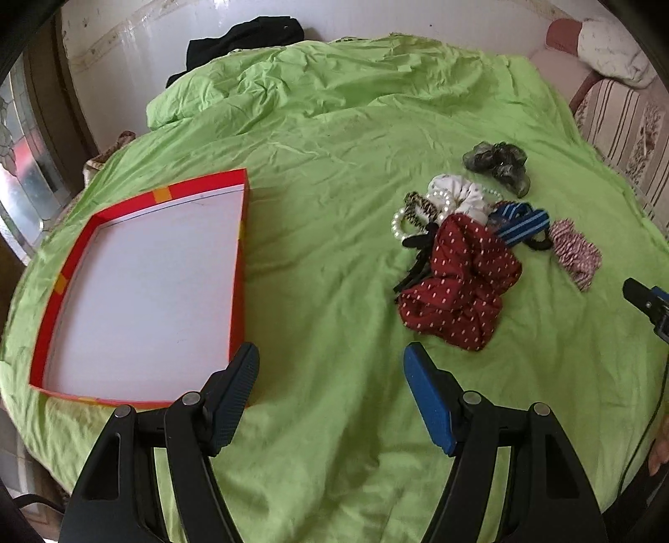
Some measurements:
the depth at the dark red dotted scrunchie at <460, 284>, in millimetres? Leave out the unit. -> 142
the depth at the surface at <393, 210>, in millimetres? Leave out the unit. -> 255
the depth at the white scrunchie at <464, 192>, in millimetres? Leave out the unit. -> 225
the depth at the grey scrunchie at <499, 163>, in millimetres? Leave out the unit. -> 268
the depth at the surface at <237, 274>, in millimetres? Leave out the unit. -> 185
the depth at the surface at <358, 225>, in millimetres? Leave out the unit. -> 243
